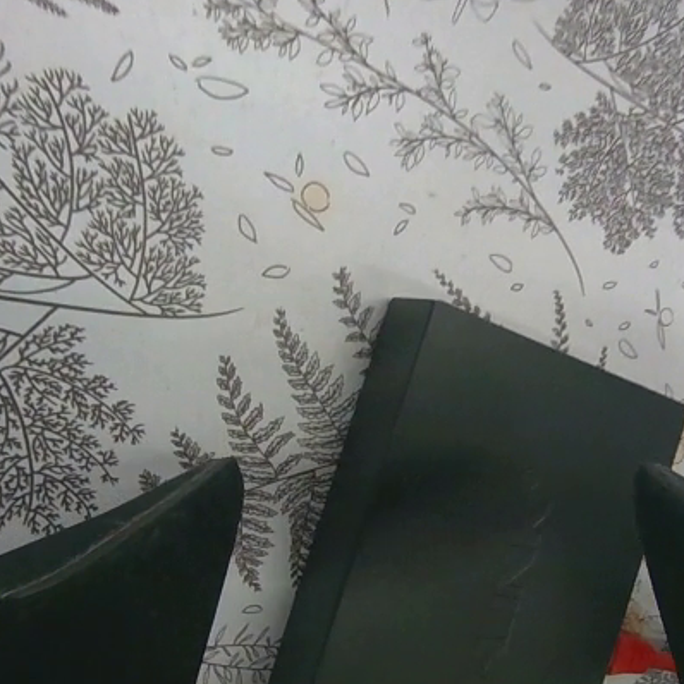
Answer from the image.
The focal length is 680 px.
State the lateral offset of the red plug seen at x=633, y=657 with respect to the gripper tips. Use cm.
=> For the red plug seen at x=633, y=657: 6.7 cm to the right.
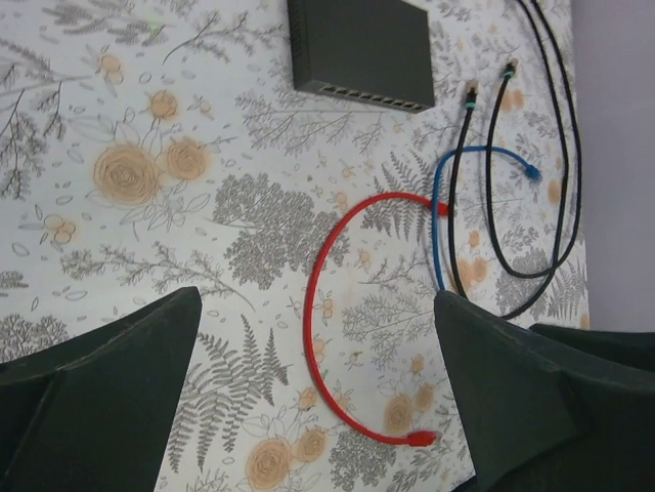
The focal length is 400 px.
State the lateral offset of the matte black switch box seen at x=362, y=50 with respect to the gripper tips. Use cm.
=> For the matte black switch box: 3.8 cm to the right.
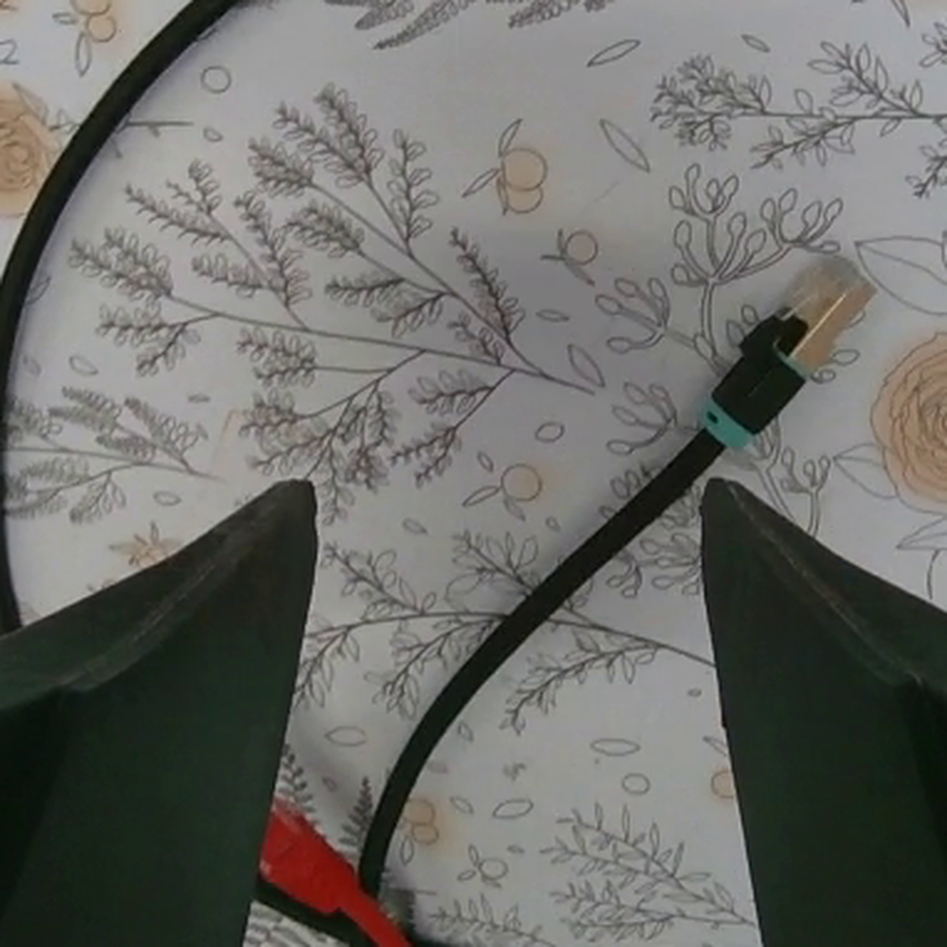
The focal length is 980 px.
State the lateral offset of the red connector with respect to the gripper tips. Use cm.
=> For the red connector: 4.7 cm to the left.
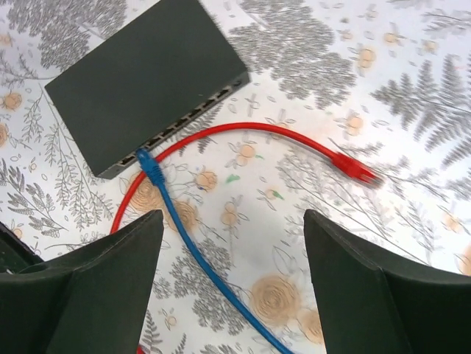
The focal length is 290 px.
State the lateral offset of the matte black switch box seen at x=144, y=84 with respect to the gripper tips. Use cm.
=> For the matte black switch box: 7.7 cm to the left.
